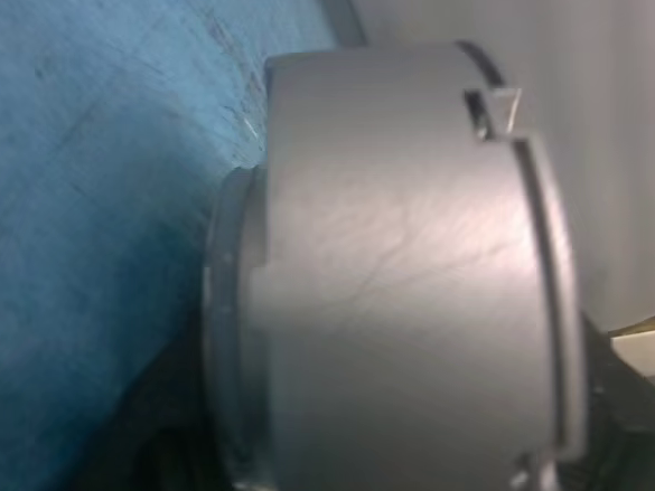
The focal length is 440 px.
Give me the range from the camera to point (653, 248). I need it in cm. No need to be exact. around 68 cm
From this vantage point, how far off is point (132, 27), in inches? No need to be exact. around 4 in
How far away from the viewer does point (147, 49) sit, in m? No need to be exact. around 0.12 m
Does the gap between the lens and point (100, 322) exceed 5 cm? yes
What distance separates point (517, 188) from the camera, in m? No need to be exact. around 0.06 m
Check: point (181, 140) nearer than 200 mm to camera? yes
